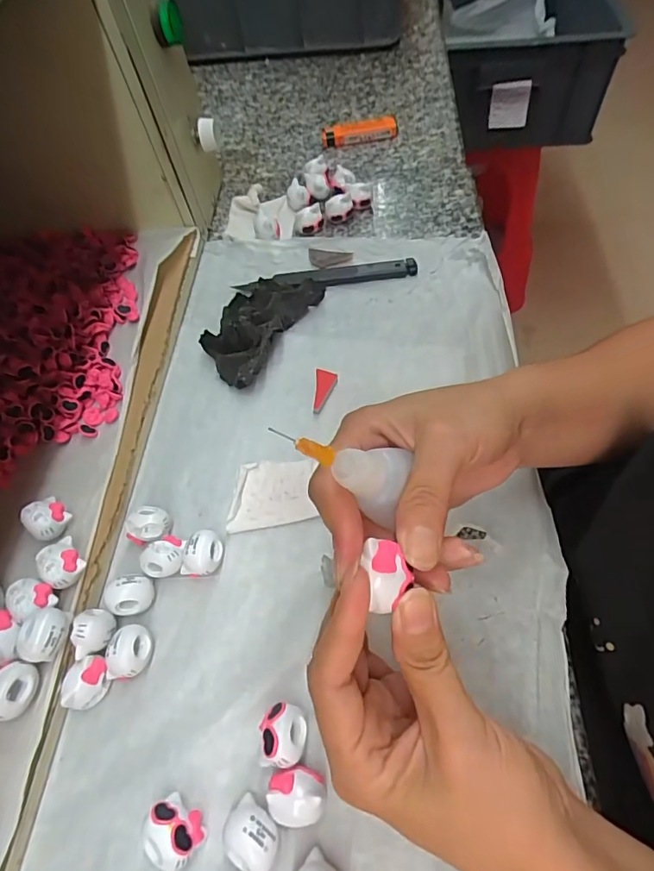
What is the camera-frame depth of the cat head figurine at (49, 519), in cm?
28.8
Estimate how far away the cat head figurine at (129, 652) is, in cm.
25.8
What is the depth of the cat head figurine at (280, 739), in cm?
23.0
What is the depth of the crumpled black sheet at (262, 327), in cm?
37.2
